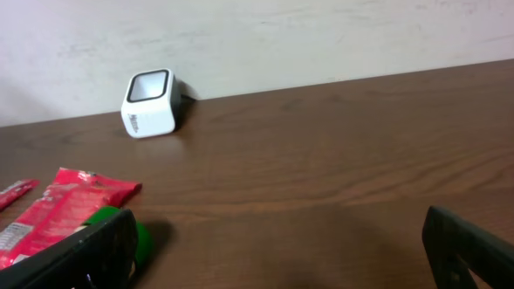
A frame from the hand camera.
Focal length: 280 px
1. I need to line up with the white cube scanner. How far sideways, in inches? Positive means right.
-8.6
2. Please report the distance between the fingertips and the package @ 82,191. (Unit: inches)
13.5
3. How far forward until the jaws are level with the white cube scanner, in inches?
15.0
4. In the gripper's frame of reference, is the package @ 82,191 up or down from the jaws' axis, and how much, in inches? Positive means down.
5.4
